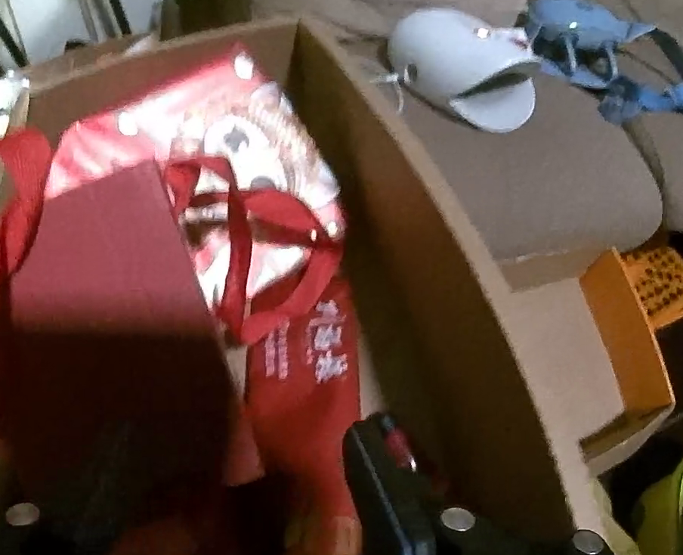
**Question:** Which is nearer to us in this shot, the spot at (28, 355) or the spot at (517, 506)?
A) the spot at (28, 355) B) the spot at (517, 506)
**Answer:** A

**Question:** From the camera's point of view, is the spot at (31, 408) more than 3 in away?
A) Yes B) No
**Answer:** A

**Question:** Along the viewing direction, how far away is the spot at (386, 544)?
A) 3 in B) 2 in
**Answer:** A

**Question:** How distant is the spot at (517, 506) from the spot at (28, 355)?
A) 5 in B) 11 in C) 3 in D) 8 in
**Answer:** D

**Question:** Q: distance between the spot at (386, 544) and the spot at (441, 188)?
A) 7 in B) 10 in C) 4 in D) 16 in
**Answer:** A

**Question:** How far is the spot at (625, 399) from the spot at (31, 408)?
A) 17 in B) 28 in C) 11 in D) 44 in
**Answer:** B

